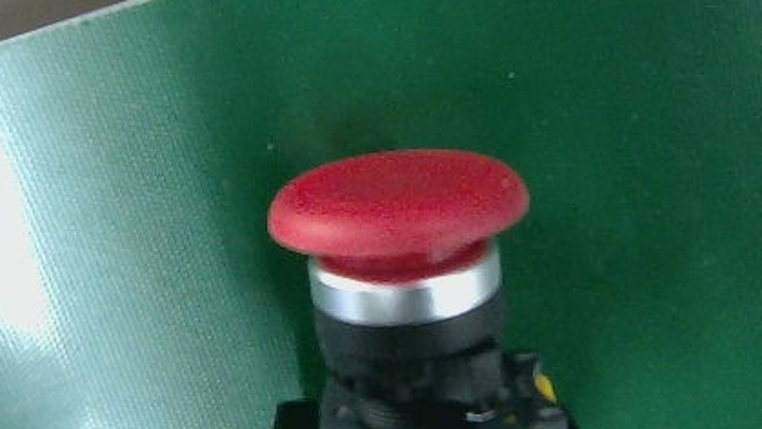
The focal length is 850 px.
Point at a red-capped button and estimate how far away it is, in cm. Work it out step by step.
Position in the image: (397, 215)
Endpoints: (269, 222), (525, 208)
Apparent size = √((525 - 269)² + (222 - 208)²) = 256 px
Real size ≈ 4.2 cm
Depth = focal length × real size / apparent size = 850 × 4.2 / 256 = 13.9 cm
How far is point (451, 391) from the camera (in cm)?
13.5
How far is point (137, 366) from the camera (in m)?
0.154
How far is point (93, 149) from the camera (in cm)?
14.6
